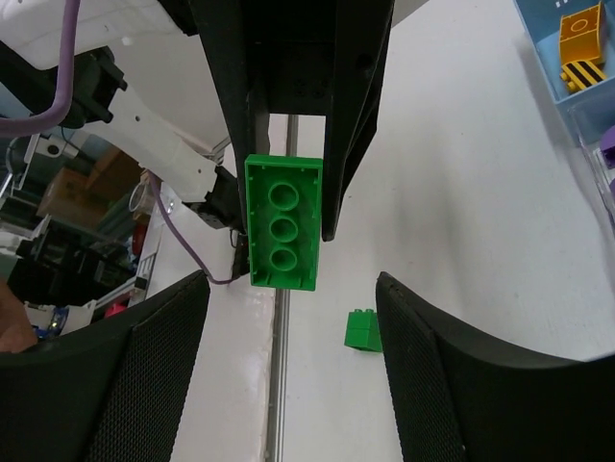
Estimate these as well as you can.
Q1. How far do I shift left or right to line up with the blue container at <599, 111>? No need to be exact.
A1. Best guess: 25 cm to the right.

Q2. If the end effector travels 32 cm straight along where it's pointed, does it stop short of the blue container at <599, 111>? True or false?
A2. false

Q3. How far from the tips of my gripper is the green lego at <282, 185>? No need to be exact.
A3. It's 4 cm.

